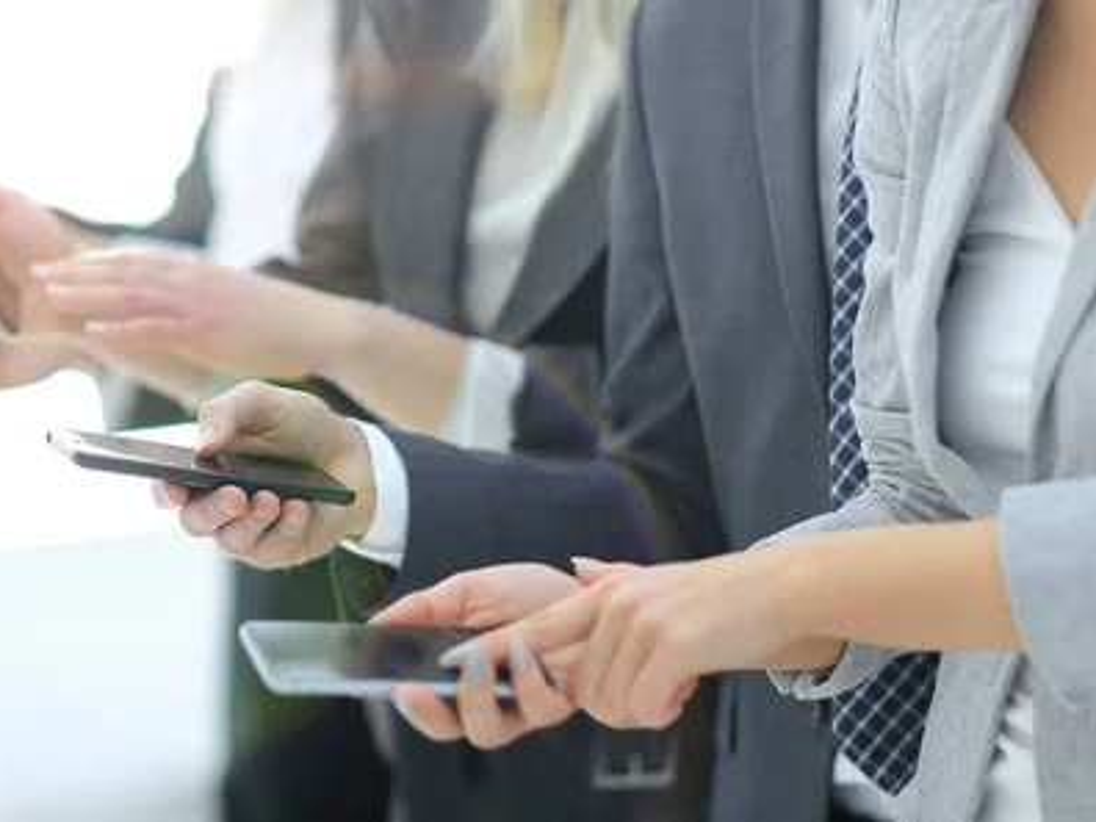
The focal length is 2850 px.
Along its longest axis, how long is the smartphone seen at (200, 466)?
It comes to about 0.4 feet.
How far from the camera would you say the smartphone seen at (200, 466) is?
4.1 feet, roughly.
